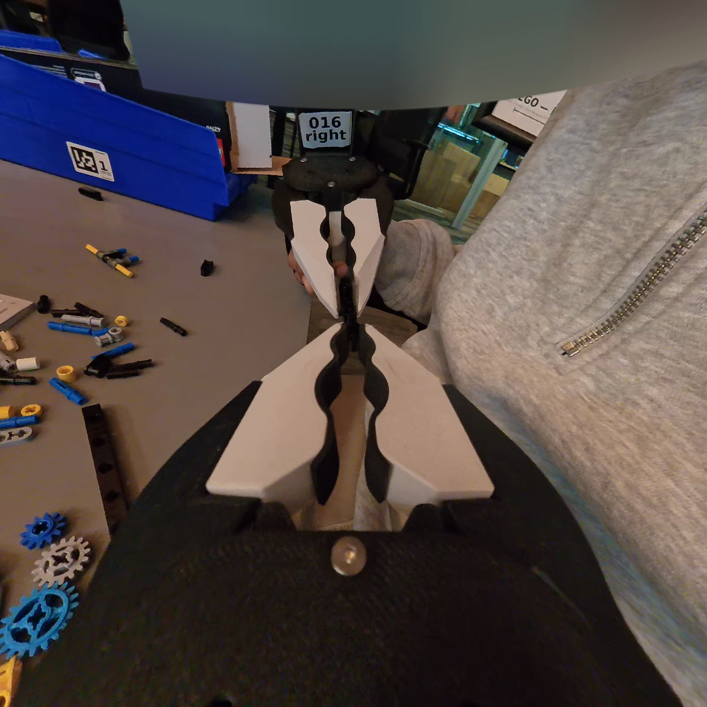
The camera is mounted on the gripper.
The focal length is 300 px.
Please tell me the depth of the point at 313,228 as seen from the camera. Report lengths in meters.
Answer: About 0.20 meters
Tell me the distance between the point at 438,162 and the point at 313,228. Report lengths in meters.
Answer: About 4.47 meters
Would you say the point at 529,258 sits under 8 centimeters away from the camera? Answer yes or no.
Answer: No
